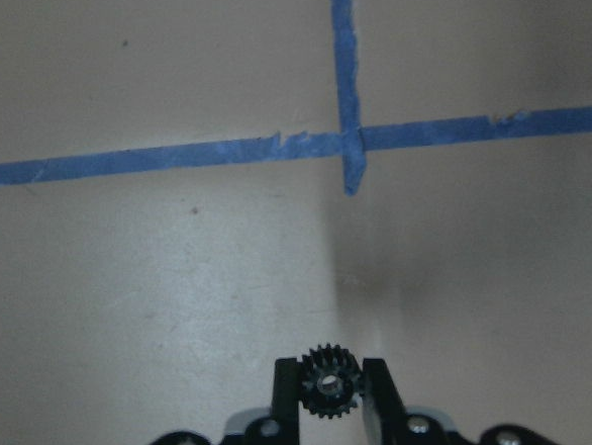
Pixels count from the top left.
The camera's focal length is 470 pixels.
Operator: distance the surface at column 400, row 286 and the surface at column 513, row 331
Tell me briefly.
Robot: approx 50 millimetres
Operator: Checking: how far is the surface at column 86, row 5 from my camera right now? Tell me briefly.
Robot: I'd say 202 millimetres.
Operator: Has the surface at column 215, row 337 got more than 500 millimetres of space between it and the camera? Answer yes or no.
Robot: No.
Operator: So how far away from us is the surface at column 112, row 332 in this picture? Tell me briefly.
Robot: The surface at column 112, row 332 sits about 214 millimetres away.
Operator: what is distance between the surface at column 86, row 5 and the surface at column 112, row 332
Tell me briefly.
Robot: My estimate is 144 millimetres.
